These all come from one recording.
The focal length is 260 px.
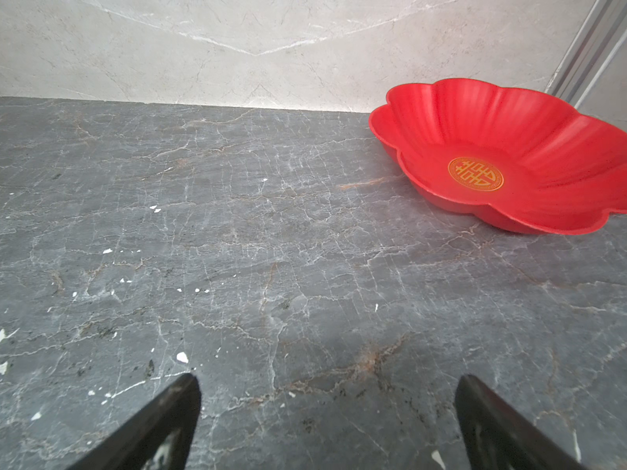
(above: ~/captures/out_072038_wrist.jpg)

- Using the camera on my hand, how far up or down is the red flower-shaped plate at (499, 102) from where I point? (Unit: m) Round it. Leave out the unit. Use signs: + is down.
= -0.08
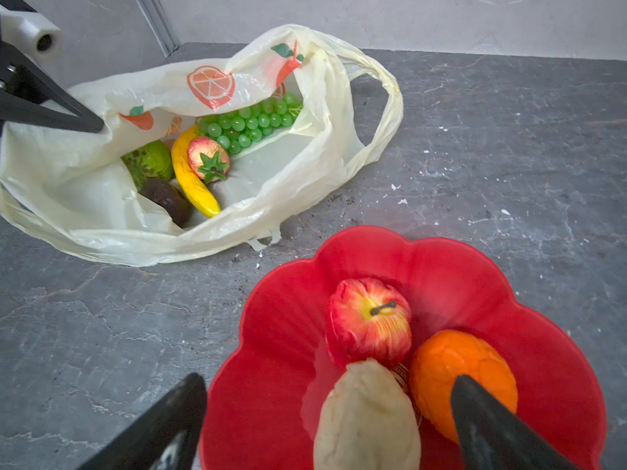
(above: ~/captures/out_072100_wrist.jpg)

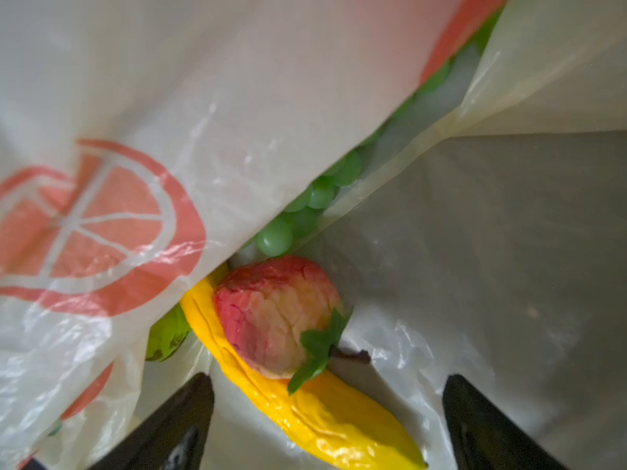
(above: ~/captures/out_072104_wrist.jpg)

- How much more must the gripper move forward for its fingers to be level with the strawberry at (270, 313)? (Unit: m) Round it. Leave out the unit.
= 0.02
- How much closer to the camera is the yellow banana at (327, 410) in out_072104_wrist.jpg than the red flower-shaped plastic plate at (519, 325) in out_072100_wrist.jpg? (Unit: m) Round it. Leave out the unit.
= 0.07
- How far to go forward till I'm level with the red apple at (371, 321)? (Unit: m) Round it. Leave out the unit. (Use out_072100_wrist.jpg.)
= 0.08
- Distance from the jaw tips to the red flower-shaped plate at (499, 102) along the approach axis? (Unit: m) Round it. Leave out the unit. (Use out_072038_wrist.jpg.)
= 0.30
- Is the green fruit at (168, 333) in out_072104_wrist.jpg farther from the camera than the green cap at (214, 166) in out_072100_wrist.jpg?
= no
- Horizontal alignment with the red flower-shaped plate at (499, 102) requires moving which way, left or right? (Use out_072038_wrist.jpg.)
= right
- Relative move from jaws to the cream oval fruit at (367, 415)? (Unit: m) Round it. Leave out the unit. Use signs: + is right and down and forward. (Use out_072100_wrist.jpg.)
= (0.02, 0.07, 0.03)
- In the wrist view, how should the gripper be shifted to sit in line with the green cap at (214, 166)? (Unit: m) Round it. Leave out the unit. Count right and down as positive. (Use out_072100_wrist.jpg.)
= (-0.15, -0.01)
